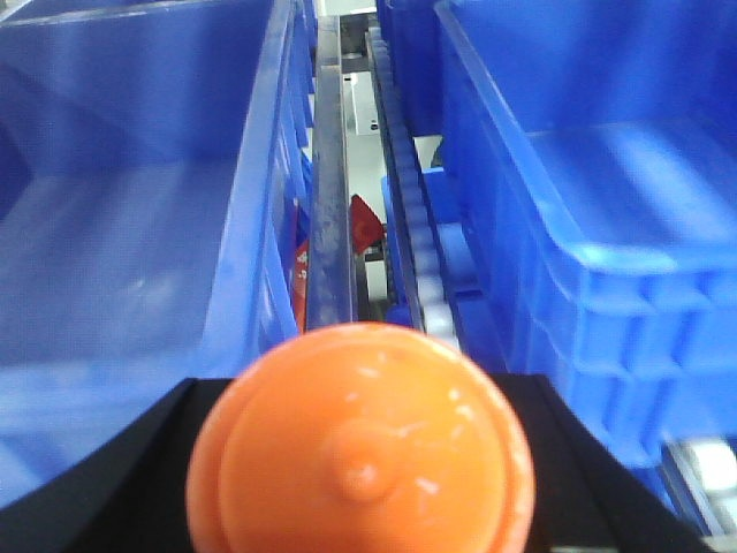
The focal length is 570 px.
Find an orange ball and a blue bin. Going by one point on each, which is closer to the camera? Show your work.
Orange ball: at (362, 440), depth ≈ 8.0 cm
Blue bin: at (590, 150), depth ≈ 63.8 cm
Comparison: 8.0 < 63.8
Closer to the camera: orange ball
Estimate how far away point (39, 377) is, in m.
0.217
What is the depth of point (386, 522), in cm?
7.3
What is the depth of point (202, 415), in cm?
10.0
